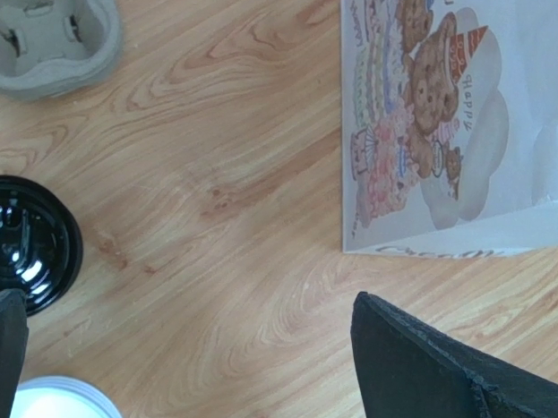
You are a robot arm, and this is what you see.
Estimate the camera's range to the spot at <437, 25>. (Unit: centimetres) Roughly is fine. 32
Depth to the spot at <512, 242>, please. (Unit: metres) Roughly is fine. 0.33
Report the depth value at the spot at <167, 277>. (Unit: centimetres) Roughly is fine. 43
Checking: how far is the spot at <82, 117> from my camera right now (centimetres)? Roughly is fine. 43
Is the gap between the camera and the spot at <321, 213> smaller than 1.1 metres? Yes.
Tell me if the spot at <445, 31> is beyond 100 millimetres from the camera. Yes.
